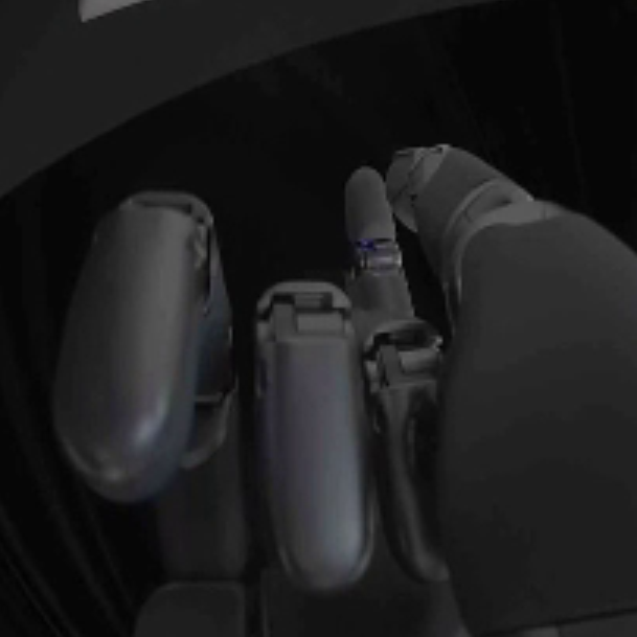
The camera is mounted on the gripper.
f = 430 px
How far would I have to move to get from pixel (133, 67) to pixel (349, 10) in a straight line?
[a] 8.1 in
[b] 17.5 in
a
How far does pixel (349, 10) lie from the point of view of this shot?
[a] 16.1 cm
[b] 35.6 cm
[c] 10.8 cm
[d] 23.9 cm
b
